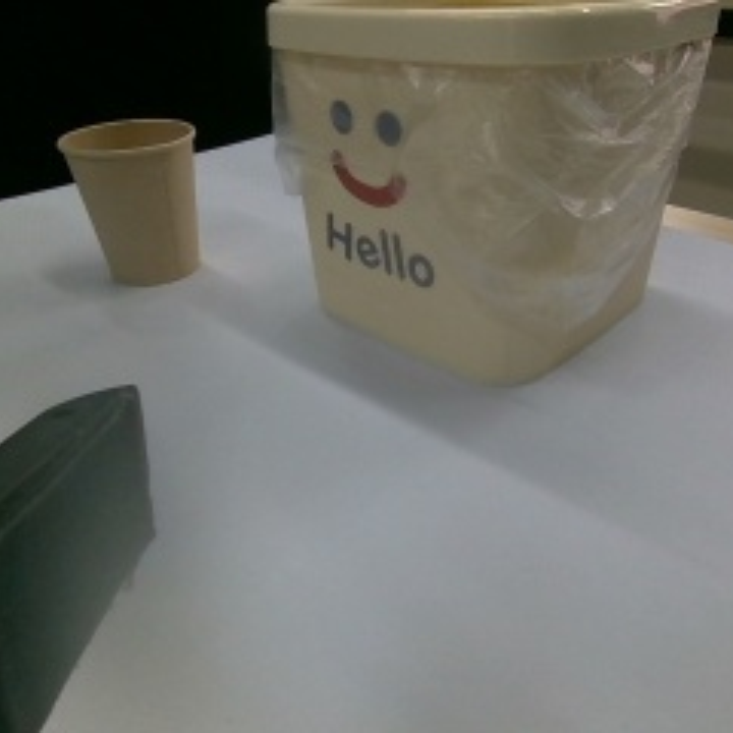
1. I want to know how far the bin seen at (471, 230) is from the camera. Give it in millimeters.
255 mm
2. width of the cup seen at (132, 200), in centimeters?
5.6 cm
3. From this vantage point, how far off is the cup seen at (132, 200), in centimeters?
35.7 cm
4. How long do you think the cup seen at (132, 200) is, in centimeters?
10.2 cm
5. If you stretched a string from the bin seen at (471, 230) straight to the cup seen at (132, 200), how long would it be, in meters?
0.203 m
